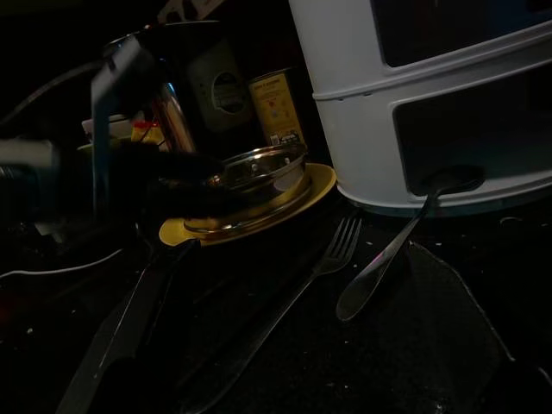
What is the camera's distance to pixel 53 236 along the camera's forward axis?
472 mm

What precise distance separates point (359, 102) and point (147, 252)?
292 millimetres

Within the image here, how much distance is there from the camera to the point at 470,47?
8.33 inches

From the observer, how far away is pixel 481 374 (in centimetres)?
6.8

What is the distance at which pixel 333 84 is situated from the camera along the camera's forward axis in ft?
0.96

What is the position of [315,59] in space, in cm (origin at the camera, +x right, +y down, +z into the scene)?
(3.5, -12.0, 29.7)

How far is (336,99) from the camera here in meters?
0.30

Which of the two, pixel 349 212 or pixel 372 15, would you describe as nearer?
pixel 372 15

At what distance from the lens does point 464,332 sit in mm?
76

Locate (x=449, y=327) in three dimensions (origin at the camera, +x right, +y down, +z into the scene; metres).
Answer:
(0.041, 0.030, 0.081)

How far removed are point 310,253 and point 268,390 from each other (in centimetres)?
13.2

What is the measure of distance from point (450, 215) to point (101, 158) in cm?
26.9

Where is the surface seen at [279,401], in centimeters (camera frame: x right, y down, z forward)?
(0.3, 9.6, 16.6)

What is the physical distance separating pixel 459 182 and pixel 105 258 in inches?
16.05

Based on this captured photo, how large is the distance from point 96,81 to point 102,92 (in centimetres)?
2.1

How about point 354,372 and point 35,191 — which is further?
point 35,191

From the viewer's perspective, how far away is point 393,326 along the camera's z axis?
0.19 meters

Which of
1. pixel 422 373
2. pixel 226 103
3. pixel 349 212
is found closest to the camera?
pixel 422 373

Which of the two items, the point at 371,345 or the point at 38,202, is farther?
the point at 38,202

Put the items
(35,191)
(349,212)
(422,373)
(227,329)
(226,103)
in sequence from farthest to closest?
(226,103) → (349,212) → (35,191) → (227,329) → (422,373)

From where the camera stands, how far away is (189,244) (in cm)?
10.6

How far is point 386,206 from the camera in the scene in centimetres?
29.2

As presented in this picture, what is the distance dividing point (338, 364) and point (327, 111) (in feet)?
0.70
